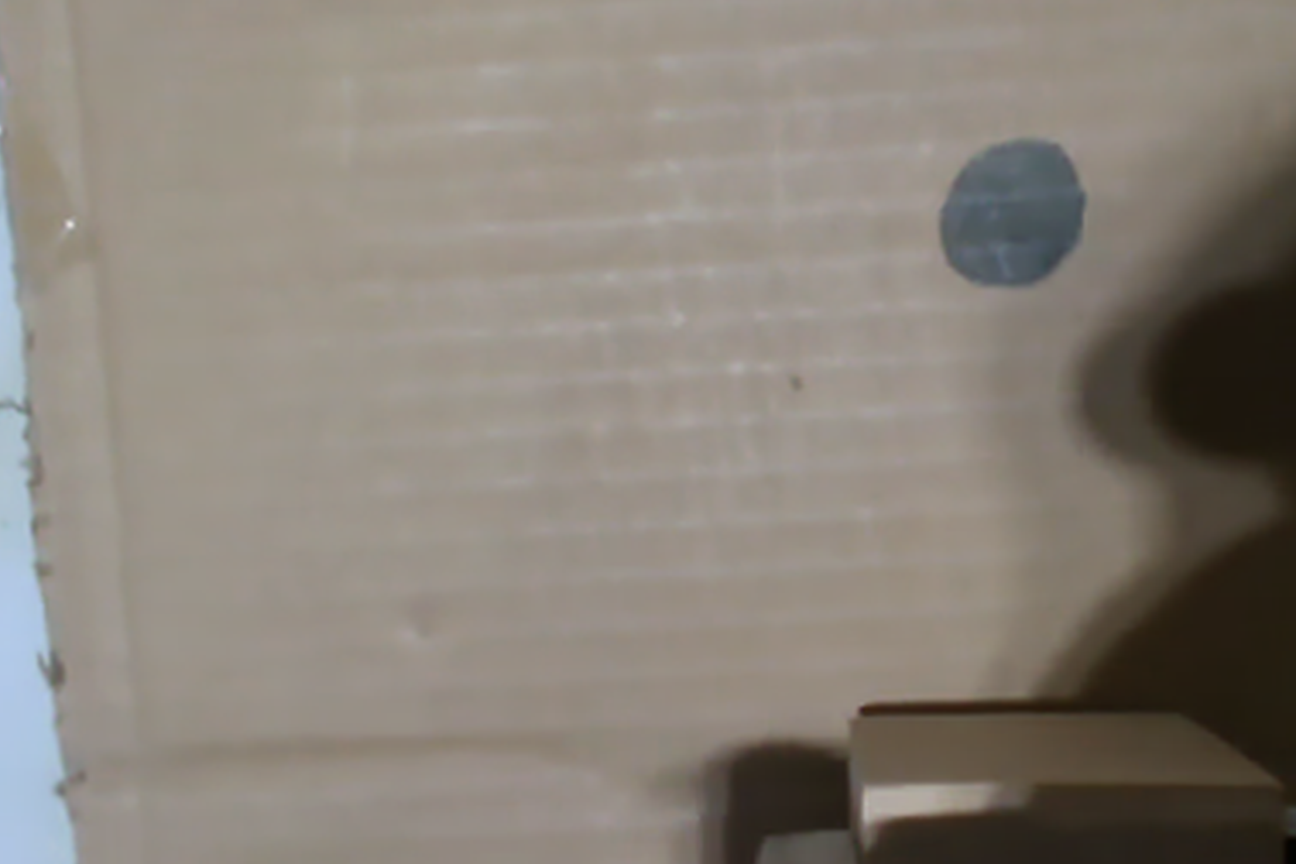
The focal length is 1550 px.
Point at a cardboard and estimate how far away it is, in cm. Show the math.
Pixel: (1064, 828)
Endpoints: (858, 840), (1284, 840)
Size in the image = 1284 - 858 = 426 px
True size ≈ 4.5 cm
Depth = focal length × true size / size in the image = 1550 × 4.5 / 426 = 16.4 cm
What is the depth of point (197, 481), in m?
0.25
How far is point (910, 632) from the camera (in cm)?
24.3
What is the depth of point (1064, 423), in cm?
23.9
